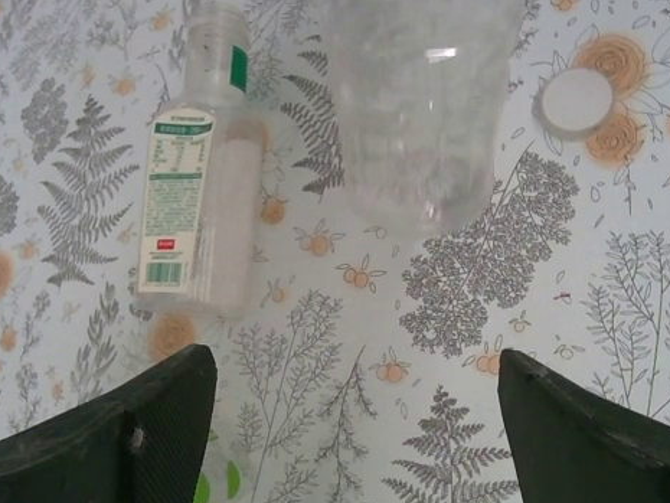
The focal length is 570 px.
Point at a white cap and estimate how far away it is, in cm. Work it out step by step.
Location: (574, 105)
Opposite edges: (548, 130), (603, 75)
Apparent size = √((603 − 548)² + (130 − 75)²) = 78 px
Actual size ≈ 4.0 cm
Distance from the camera = focal length × actual size / apparent size = 570 × 4.0 / 78 = 29.2 cm
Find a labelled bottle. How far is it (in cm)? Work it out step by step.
Location: (205, 134)
Opposite edges: (191, 310), (218, 2)
Apparent size = √((218 − 191)² + (310 − 2)²) = 309 px
Actual size ≈ 20.3 cm
Distance from the camera = focal length × actual size / apparent size = 570 × 20.3 / 309 = 37.4 cm
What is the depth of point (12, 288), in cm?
46.3
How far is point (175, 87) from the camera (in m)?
0.431
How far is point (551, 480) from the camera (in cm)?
10.6
